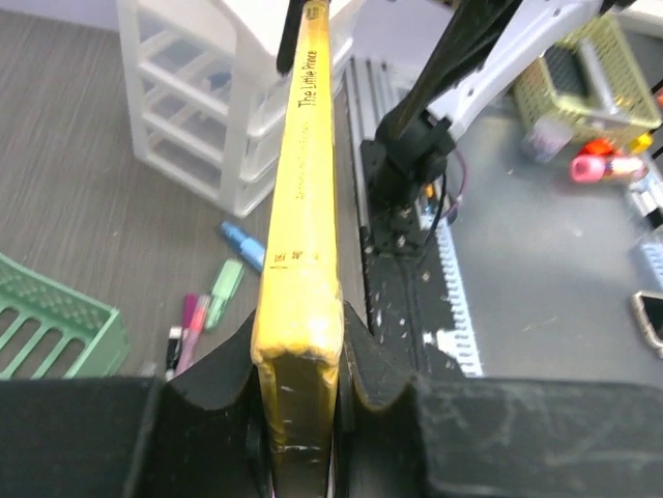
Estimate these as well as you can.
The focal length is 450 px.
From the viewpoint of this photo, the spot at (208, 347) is 0.452 m away.
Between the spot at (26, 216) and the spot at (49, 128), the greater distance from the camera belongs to the spot at (49, 128).
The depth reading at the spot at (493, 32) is 0.253 m.
